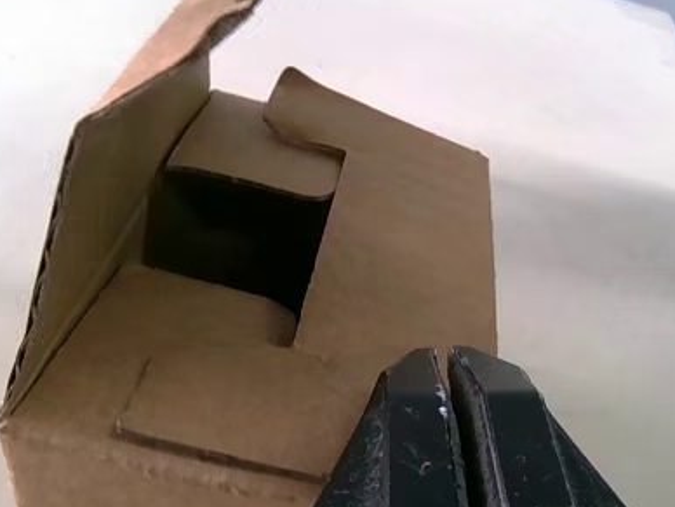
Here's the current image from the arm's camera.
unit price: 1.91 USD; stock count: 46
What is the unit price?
1.91 USD

The small cardboard box at x=246, y=474 nearer to the lens than the spot at x=604, y=196? Return a boolean.
true

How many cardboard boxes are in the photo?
There is one cardboard box.

how far away is the surface at x=580, y=216 from the camera in this shot
Use a full sentence.
In camera coordinates, the surface at x=580, y=216 has a depth of 27.7 centimeters.

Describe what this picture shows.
A brown cardboard box with its flaps partly open sits on a pale surface, with the dark jaws of a gripper at the bottom edge.

Can you estimate how far the small cardboard box at x=246, y=474 is from the surface at x=625, y=310? Use a full sentence.
The distance separating the surface at x=625, y=310 and the small cardboard box at x=246, y=474 is roughly 18.3 centimeters.

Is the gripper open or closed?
Closed, or very nearly.

